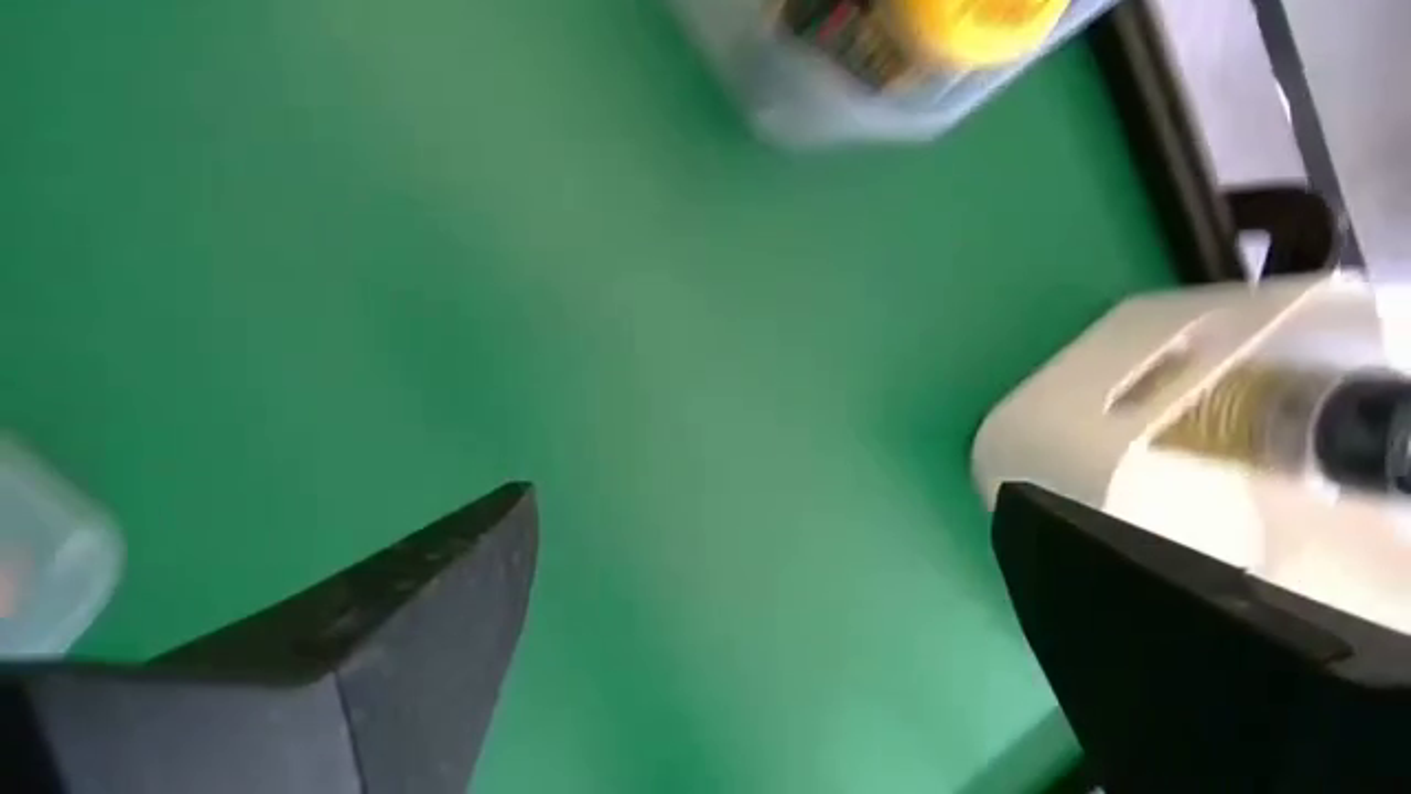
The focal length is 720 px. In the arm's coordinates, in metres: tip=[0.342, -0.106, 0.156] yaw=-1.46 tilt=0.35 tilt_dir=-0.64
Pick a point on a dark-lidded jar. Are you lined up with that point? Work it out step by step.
Dark-lidded jar: at (1368, 420)
Where the gripper would land: (628, 398)
Offset right in the image ~ 0.250 m
Offset up in the image ~ -0.005 m
Image right, in the arm's axes = (cos(yaw), sin(yaw)) = (cos(-1.46), sin(-1.46)) = (0.111, -0.994)
Image up, in the arm's axes = (-sin(yaw), cos(yaw)) = (0.994, 0.111)
Move = offset right * image right + offset up * image up = 0.250 * (0.111, -0.994) + (-0.005) * (0.994, 0.111) = (0.023, -0.249) m
New position = tip + move = (0.342, -0.106) + (0.023, -0.249) = (0.365, -0.355) m
Distance to move = sqrt(0.023**2 + (-0.249)**2) = 0.250 m
Lined up (within 0.02 m)? 0.250 >= 0.02, so no
